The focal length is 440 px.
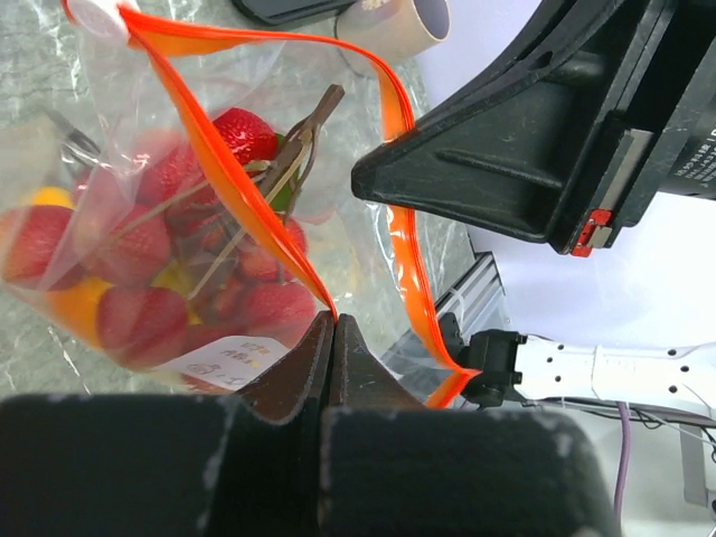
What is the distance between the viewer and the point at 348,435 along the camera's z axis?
3.2cm

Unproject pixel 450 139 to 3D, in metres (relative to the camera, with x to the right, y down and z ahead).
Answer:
(0.035, -0.049, 0.163)

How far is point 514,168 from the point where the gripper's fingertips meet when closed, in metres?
0.09

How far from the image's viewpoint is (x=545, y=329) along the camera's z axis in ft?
2.71

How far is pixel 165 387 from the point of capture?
35.1cm

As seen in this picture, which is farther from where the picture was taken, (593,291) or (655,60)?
(593,291)

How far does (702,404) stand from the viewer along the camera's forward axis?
15.48 inches

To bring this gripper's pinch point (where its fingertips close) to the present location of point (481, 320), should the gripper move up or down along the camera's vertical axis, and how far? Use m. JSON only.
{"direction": "down", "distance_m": 0.068}

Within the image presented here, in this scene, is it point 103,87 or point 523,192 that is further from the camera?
point 103,87

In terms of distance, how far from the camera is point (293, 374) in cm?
9.1

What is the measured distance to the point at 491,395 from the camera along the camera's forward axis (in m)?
0.51

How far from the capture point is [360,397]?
3.10 inches

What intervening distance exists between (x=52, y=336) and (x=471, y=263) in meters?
0.62

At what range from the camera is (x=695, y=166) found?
0.16 meters

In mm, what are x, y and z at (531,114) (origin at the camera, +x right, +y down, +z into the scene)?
(64, -57, 158)

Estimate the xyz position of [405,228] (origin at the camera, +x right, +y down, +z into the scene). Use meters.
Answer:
(0.020, -0.018, 0.182)

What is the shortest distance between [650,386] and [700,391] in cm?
3.8

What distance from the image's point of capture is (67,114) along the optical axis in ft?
1.04

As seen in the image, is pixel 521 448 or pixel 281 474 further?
pixel 281 474

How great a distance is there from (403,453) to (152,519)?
1.7 cm

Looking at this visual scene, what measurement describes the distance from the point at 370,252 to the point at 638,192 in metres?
0.42

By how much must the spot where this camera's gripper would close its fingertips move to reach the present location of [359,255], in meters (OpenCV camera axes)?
(0.010, -0.037, 0.394)

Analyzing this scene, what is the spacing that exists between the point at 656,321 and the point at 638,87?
0.70m

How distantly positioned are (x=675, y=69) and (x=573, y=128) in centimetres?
3.2

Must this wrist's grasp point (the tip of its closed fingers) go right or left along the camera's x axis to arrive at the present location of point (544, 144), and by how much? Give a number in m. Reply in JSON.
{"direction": "right", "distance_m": 0.077}

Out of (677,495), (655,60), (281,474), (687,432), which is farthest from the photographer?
(677,495)

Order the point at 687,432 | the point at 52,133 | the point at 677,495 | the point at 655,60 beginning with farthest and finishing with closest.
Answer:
the point at 677,495 > the point at 687,432 > the point at 52,133 > the point at 655,60
